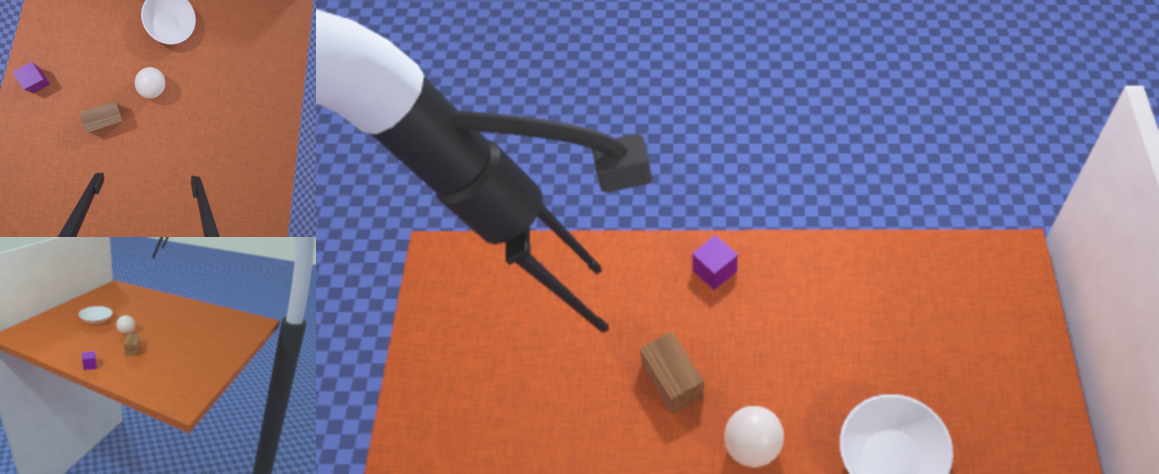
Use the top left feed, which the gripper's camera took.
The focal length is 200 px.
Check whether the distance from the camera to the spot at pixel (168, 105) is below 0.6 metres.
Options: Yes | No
Yes
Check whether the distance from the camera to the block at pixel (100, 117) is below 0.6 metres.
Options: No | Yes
Yes
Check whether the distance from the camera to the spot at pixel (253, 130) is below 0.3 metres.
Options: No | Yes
No
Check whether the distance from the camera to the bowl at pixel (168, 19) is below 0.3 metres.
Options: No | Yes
No
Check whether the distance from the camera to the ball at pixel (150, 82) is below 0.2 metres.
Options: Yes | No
No
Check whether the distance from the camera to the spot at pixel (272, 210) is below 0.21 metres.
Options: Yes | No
No
